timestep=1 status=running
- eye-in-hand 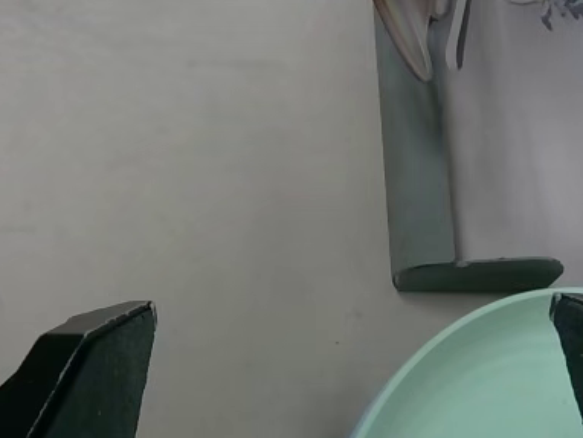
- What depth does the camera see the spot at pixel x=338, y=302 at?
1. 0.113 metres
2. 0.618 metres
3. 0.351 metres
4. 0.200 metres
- 4
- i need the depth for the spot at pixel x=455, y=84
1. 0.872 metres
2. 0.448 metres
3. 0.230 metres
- 3
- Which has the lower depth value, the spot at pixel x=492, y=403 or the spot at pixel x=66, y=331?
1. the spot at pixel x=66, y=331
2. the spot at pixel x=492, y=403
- 1
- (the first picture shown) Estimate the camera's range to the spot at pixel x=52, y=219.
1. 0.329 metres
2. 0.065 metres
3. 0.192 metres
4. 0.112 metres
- 3
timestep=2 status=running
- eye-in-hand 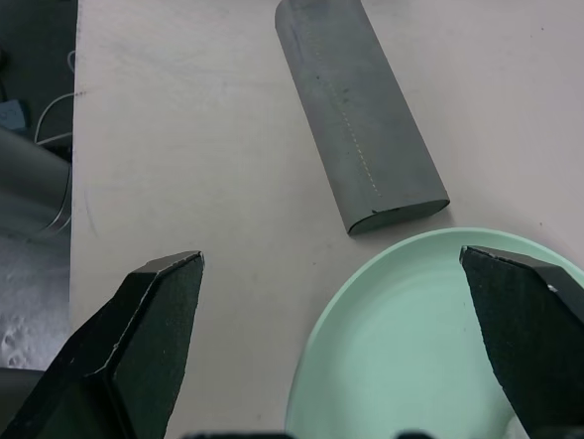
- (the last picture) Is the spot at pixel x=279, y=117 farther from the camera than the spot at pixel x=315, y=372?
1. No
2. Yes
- 2
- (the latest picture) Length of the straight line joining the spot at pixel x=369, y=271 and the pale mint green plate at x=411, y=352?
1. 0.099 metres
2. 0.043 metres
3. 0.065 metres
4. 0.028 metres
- 2
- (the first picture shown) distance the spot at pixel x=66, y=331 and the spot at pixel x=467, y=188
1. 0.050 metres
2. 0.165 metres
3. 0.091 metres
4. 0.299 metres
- 2
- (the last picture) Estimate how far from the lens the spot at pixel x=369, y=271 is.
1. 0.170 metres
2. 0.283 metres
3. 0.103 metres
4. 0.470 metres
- 1
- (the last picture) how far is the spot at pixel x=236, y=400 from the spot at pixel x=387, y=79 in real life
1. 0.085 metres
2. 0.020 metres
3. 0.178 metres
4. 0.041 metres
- 3
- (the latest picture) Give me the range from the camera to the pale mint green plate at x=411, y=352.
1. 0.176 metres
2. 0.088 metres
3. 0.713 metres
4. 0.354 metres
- 1
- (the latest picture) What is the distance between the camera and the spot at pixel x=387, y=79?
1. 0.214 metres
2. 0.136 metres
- 1
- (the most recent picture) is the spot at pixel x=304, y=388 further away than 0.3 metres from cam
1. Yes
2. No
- 2
